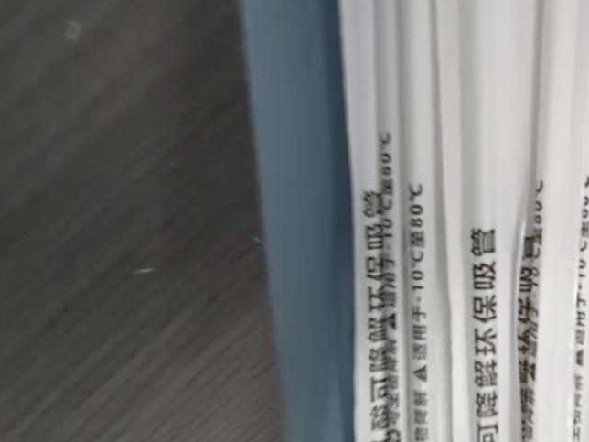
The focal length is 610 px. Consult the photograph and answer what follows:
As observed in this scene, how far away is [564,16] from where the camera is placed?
0.432 ft

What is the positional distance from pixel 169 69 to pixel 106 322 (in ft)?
0.207

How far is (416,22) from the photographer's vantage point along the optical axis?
13.7cm

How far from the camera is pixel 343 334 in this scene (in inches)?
5.74

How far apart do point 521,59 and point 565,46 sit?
0.033ft

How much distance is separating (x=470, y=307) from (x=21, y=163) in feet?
0.380

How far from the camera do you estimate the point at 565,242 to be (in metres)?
0.138

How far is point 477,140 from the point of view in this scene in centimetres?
13.7

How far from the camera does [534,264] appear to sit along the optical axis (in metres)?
0.139

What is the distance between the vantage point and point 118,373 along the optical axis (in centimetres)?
17.2

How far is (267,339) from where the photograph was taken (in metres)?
0.167

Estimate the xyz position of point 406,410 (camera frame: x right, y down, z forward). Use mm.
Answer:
(28, 43, 145)

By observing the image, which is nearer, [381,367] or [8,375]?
[381,367]

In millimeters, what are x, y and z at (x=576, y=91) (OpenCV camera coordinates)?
(66, -28, 134)

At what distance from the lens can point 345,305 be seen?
0.145 m

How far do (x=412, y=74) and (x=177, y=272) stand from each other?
3.01 inches

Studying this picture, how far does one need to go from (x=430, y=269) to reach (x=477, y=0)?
58 millimetres

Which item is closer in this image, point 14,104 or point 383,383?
point 383,383

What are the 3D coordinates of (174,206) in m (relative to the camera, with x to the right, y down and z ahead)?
(-0.028, -0.003, 0.165)

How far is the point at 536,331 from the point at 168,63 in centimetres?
10.9

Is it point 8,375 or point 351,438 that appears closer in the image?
point 351,438
